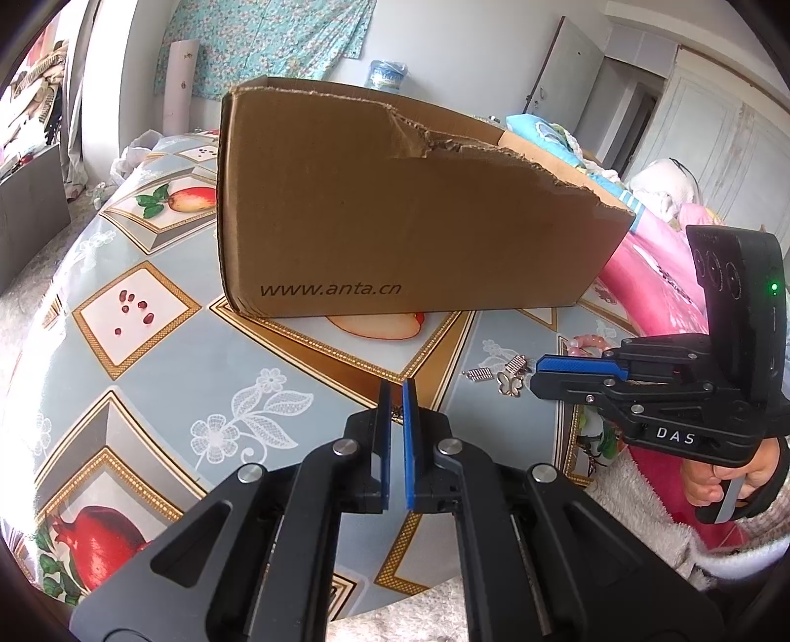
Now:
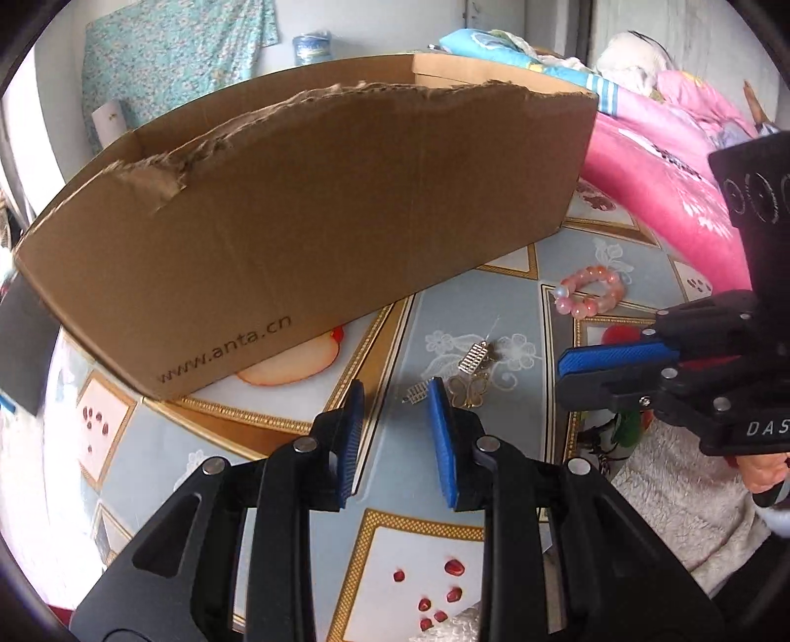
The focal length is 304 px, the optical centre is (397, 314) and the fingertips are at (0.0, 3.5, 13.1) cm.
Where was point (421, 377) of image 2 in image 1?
[479, 366]
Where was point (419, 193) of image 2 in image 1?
[518, 239]
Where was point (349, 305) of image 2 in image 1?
[441, 297]
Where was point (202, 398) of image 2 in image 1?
[287, 326]
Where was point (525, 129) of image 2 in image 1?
[587, 223]
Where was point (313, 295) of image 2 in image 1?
[426, 279]
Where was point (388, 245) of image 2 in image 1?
[486, 266]
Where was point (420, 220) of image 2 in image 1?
[509, 258]
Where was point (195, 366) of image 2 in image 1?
[304, 292]
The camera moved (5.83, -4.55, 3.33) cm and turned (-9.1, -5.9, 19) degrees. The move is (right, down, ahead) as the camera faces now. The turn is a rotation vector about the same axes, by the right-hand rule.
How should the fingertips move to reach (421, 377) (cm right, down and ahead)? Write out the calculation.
Match in image 1: (479, 366)
Lens distortion: small
Without the rotation = (479, 366) rotated by (9.1, 5.9, -19) degrees = (517, 284)
Parallax in x = 517 - 421 = 96 px
Pixels from centre = 517 - 397 = 120 px
Depth = (focal length * move right - pixels from centre * move ahead) / parallax = (304 * 5.83 - 120 * 3.33) / 96 = (1772.32 - 399.6) / 96 = 1372.72 / 96 = 14.3 cm
Right of the camera = (x - centre x) * depth / focal length = (421 - 397) * 14.3 / 304 = 1.1 cm
Down from the camera = (y - centre y) * depth / focal length = (377 - 314) * 14.3 / 304 = 3.0 cm
From the fingertips = (right, down, depth) - fingertips = (1.1, 3.0, 14.3) - (0.0, 3.5, 13.1) = (1.1, -0.5, 1.2) cm
Is that point where the fingertips would close? maybe
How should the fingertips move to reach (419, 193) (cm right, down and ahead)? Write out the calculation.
Match in image 1: (518, 239)
Lens distortion: too large to triangulate
Depth by eye ~ 11.7 cm
Right of the camera ~ 0.9 cm
Down from the camera ~ -4.9 cm
From the fingertips = (right, down, depth) - fingertips = (0.9, -4.9, 11.7) - (0.0, 3.5, 13.1) = (0.9, -8.4, -1.4) cm
Is that point where the fingertips would close? no
